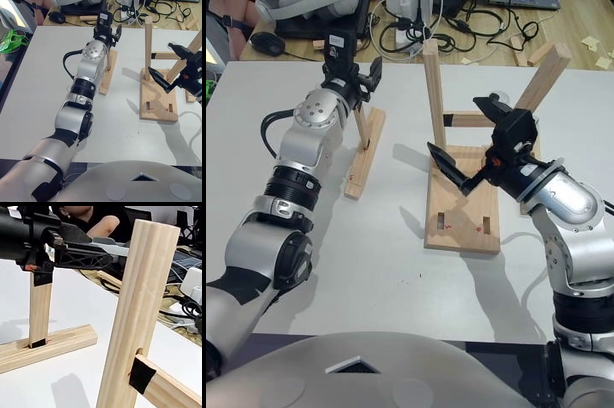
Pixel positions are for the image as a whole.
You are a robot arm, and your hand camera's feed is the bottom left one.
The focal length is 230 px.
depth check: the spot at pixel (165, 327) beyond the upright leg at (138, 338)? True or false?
true
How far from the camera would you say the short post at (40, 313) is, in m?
about 0.292 m
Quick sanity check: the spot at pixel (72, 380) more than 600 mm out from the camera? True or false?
false
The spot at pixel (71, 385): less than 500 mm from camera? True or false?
true
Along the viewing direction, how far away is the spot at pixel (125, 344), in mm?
about 159 mm
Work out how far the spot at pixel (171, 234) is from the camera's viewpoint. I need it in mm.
about 147 mm
